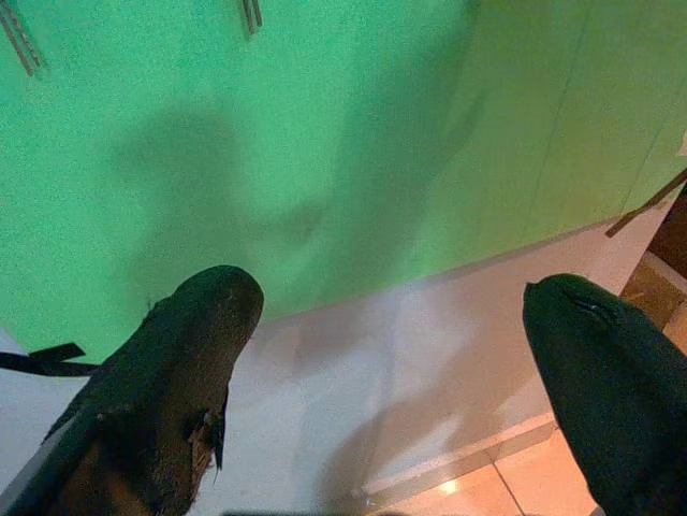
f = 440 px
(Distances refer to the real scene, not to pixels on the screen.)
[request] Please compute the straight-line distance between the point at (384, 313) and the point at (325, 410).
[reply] 0.160m.
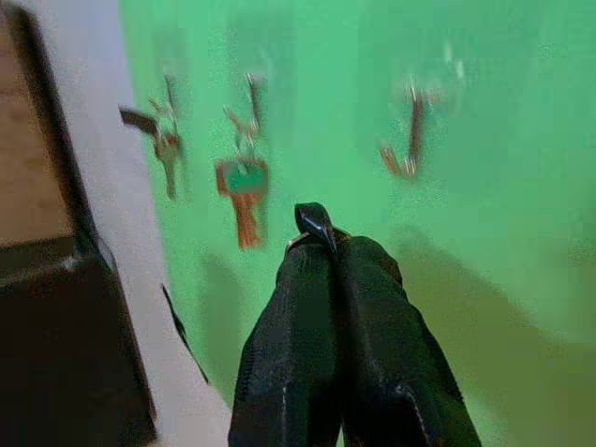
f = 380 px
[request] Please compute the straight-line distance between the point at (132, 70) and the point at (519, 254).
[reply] 0.304m.
